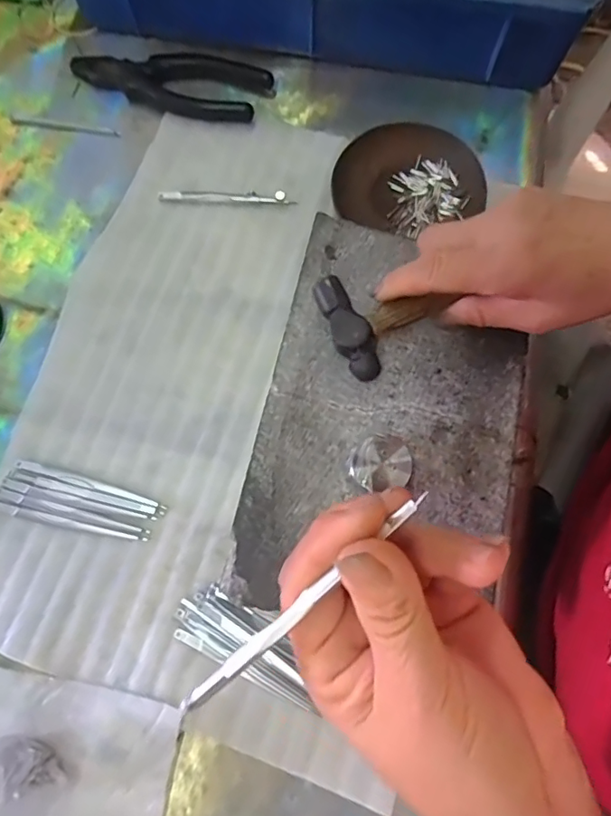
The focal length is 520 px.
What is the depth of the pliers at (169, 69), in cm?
42.6
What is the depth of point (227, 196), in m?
0.41
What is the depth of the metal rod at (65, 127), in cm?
42.7
